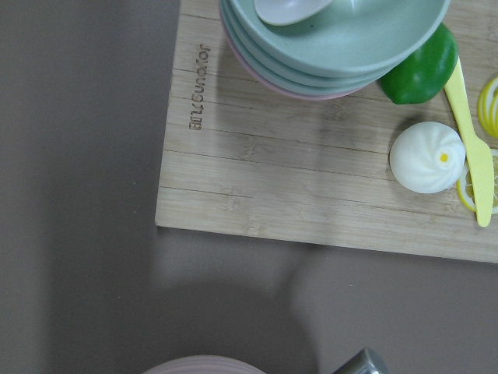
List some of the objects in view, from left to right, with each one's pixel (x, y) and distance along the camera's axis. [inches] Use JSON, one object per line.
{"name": "wooden cutting board", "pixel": [241, 157], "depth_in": 12.0}
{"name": "light green bowl", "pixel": [273, 65], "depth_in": 8.4}
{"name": "light green bowl", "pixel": [348, 37], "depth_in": 9.6}
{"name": "green bell pepper", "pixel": [426, 72], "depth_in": 10.6}
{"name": "lemon slice", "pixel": [464, 189], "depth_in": 12.6}
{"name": "yellow plastic knife", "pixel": [479, 157], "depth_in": 12.4}

